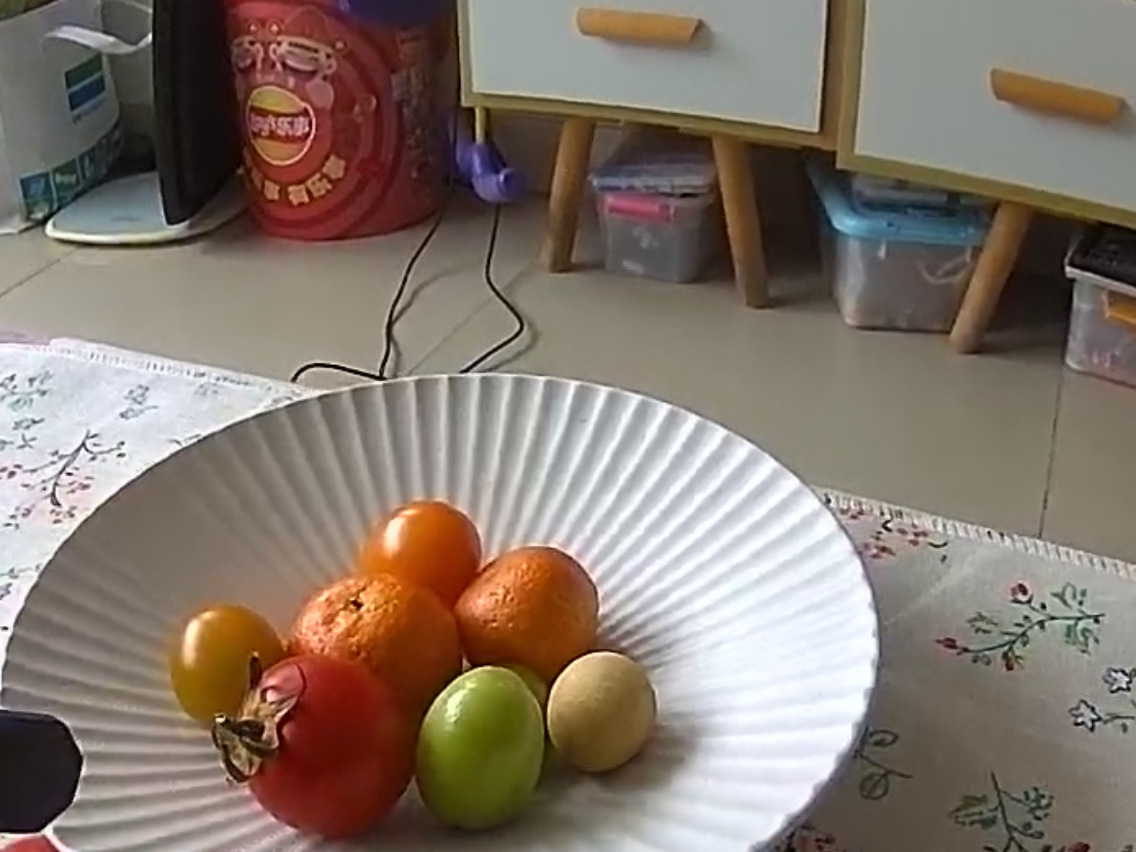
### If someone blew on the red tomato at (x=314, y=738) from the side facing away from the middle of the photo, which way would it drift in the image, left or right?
Right.

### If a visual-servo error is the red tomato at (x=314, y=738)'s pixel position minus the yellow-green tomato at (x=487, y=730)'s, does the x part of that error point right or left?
Left.

